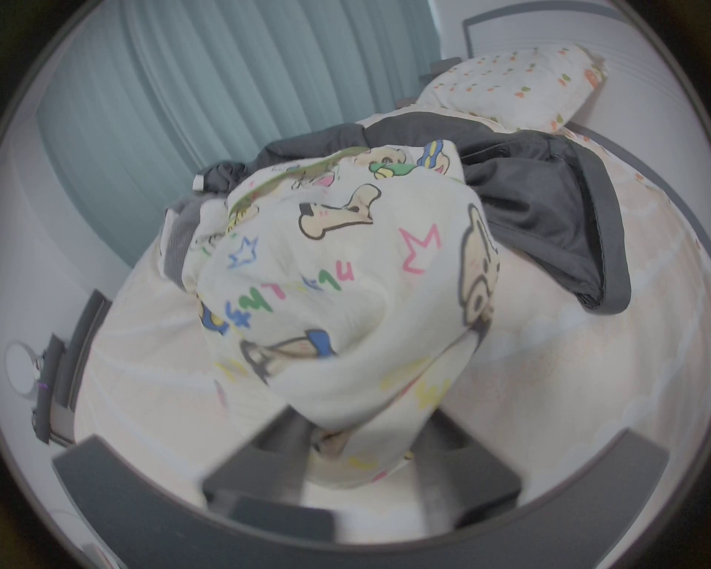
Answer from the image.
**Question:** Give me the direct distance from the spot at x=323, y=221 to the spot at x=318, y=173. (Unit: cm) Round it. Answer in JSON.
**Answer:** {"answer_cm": 12}

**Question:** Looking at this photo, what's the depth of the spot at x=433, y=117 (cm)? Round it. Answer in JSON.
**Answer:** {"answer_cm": 17}

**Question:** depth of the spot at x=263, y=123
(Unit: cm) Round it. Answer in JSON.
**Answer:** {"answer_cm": 88}

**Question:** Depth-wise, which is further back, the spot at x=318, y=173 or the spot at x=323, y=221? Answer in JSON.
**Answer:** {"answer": "spot at x=318, y=173"}

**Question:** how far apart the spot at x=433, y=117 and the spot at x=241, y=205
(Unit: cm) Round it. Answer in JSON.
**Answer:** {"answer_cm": 23}

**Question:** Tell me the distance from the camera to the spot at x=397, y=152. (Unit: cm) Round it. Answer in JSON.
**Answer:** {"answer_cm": 16}

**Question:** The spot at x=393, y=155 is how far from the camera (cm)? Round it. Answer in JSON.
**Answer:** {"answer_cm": 16}

